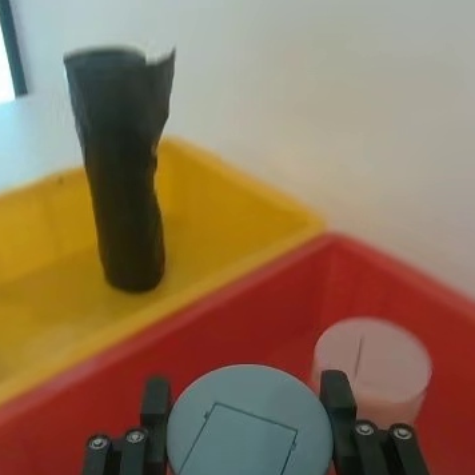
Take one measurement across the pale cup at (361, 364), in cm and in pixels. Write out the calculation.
Real size: about 4.9 cm
Opposite edges: (315, 345), (426, 391)
Apparent size = sqrt((426 - 315)^2 + (391 - 345)^2) = 120 px
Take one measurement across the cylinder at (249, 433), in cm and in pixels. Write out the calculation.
Real size: about 4.6 cm
Opposite edges: (167, 438), (330, 429)
Apparent size = sqrt((330 - 167)^2 + (438 - 429)^2) = 163 px
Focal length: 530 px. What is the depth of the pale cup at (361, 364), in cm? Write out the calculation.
Depth = focal length * real size / apparent size = 530 * 4.9 / 120 = 21.6 cm
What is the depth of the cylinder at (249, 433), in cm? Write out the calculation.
Depth = focal length * real size / apparent size = 530 * 4.6 / 163 = 15.0 cm
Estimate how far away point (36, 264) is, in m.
0.401
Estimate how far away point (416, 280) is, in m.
0.292
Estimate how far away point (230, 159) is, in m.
0.502
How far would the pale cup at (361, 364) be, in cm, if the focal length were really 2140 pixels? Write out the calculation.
Depth = focal length * real size / apparent size = 2140 * 4.9 / 120 = 87.4 cm
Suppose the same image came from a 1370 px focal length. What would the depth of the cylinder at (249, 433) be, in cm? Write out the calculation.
Depth = focal length * real size / apparent size = 1370 * 4.6 / 163 = 38.7 cm
